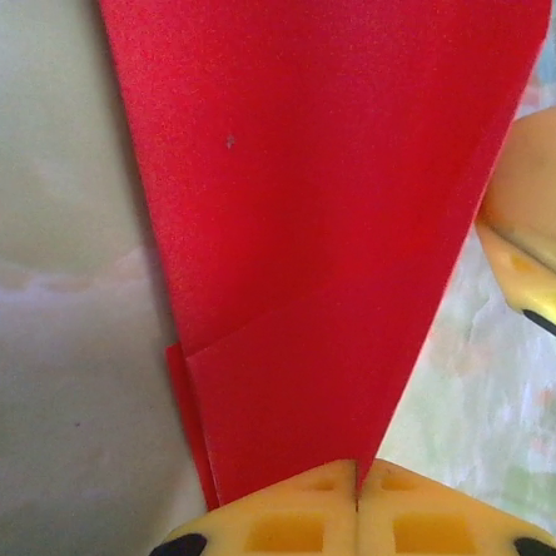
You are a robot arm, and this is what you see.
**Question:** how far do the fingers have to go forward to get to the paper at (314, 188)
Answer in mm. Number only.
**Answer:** 11

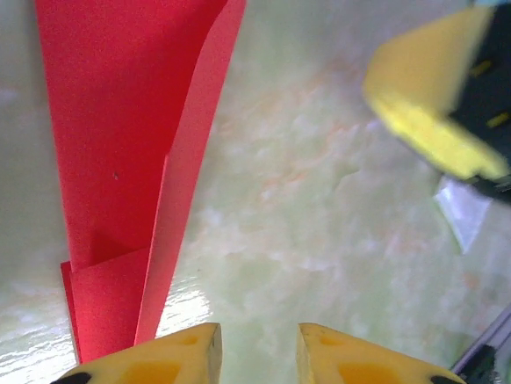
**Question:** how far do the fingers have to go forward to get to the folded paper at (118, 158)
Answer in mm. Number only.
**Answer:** 49

